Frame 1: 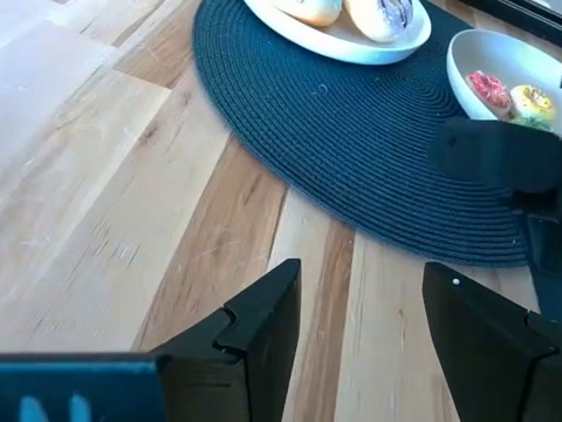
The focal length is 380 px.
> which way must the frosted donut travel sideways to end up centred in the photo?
Left.
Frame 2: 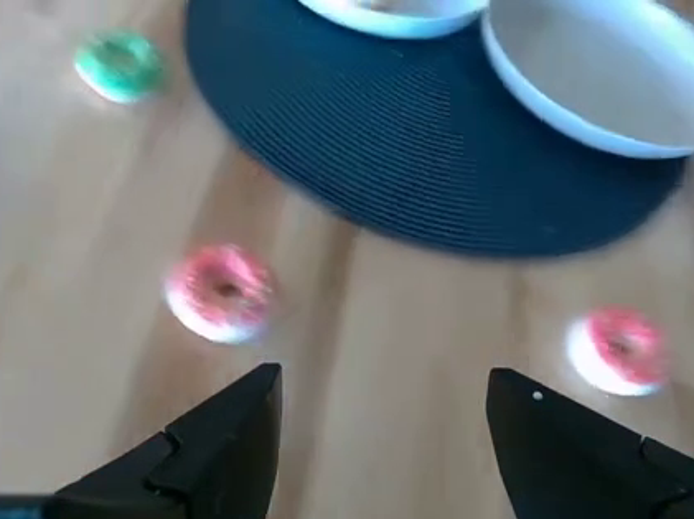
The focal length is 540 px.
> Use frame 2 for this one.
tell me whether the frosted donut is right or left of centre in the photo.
Left.
